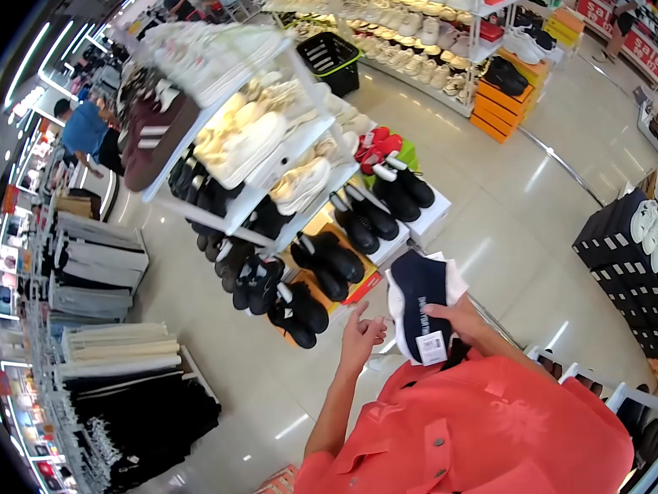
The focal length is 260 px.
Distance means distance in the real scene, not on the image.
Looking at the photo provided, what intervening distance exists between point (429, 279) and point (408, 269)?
4.4 centimetres

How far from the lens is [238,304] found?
40.94 inches

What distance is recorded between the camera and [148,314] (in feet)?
6.111

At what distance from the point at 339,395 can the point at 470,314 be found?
10.78 inches

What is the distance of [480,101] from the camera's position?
1192 mm

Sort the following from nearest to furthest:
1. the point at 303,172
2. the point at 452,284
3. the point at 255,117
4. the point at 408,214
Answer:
the point at 452,284 → the point at 255,117 → the point at 303,172 → the point at 408,214

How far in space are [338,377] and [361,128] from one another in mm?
1063

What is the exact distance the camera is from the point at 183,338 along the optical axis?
1898mm

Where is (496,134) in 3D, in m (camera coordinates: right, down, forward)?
(1.062, -0.749, 1.322)

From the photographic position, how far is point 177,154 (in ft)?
1.587

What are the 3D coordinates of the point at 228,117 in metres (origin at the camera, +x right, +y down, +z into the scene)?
(-0.305, -0.378, 0.659)

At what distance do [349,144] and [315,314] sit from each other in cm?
72.1

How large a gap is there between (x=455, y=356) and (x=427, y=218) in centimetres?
70.4

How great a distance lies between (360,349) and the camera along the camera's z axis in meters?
0.441

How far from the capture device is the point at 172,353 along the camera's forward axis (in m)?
1.636

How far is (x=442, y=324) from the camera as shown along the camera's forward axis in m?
0.406

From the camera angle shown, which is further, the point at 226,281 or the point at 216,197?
the point at 226,281

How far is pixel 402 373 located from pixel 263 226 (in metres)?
0.795

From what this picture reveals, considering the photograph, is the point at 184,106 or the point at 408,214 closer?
the point at 184,106

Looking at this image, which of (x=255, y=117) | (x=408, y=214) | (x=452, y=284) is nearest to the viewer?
(x=452, y=284)

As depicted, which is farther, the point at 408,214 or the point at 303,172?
the point at 408,214

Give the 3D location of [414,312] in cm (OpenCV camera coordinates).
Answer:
(14.5, 11.2, 41.9)

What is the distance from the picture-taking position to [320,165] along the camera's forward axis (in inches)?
36.77
